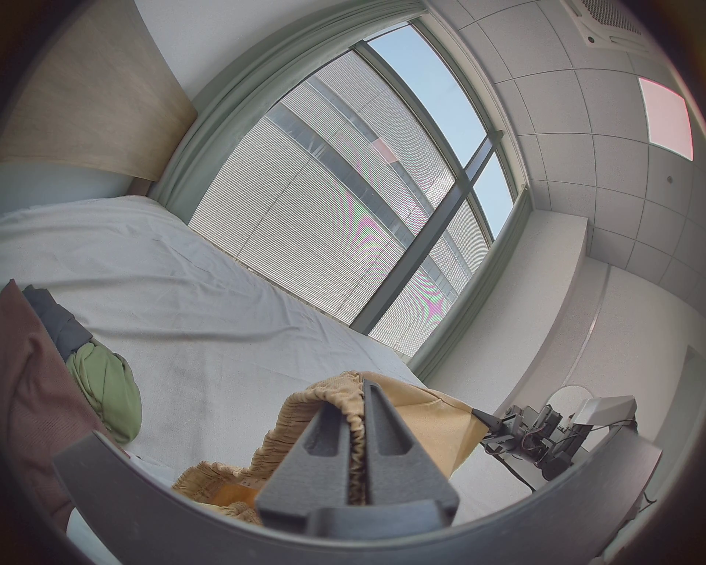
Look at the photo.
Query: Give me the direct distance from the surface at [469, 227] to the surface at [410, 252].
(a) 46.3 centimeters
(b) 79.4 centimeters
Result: b
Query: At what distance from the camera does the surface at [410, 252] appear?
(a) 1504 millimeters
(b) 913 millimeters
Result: a
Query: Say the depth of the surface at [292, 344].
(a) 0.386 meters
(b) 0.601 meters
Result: b
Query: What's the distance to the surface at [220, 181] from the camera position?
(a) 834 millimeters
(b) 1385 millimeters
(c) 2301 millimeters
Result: a
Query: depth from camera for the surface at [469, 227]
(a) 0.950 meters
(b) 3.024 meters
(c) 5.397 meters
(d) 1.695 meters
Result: d
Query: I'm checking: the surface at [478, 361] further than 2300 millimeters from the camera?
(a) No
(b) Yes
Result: a
